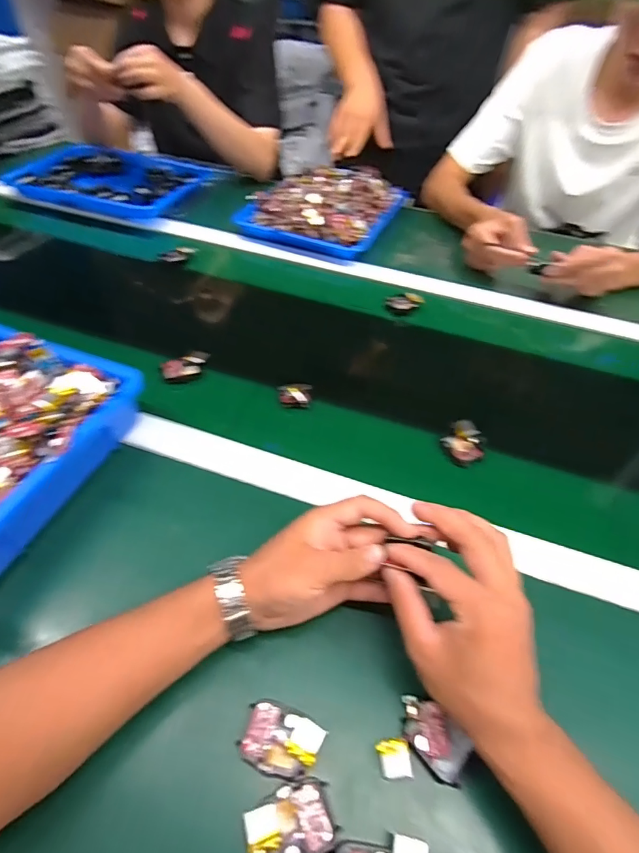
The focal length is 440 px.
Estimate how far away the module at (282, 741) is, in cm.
29.8
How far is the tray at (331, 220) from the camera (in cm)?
82.5
